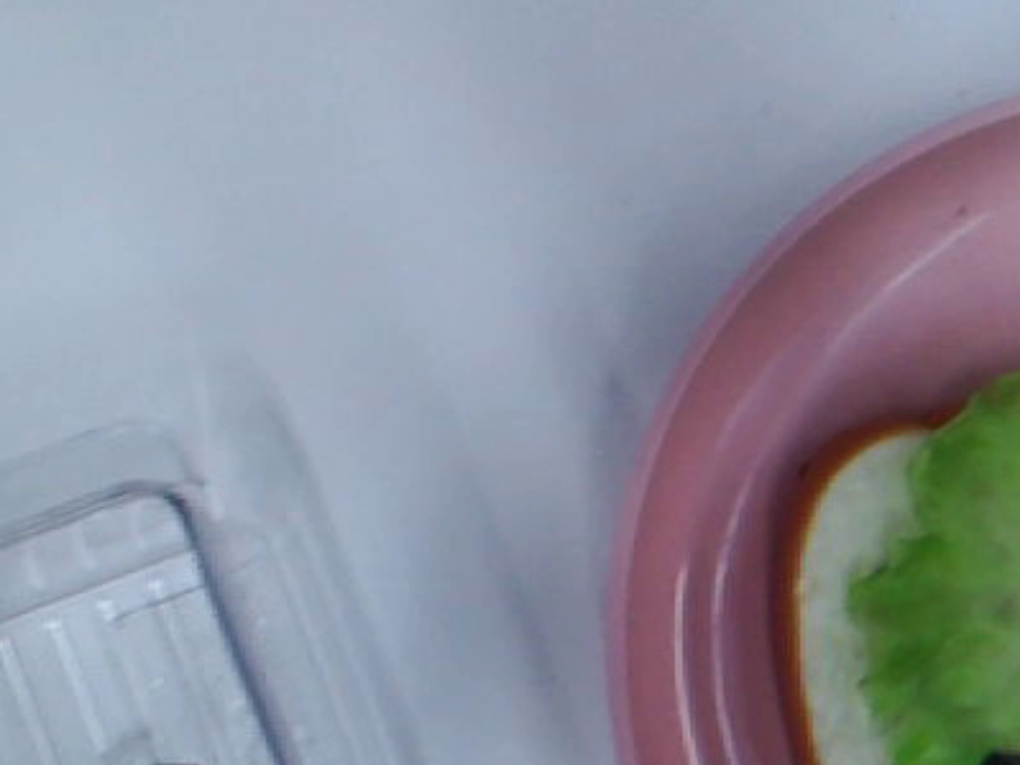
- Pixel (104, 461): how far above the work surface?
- 0.0 inches
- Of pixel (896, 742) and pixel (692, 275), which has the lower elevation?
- pixel (692, 275)
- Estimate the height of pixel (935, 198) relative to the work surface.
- 0.7 inches
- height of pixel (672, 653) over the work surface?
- 0.6 inches
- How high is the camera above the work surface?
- 9.9 inches
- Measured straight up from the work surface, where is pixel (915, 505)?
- 1.0 inches
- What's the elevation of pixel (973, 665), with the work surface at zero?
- 1.1 inches
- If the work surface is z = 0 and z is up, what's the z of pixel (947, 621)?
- 1.1 inches
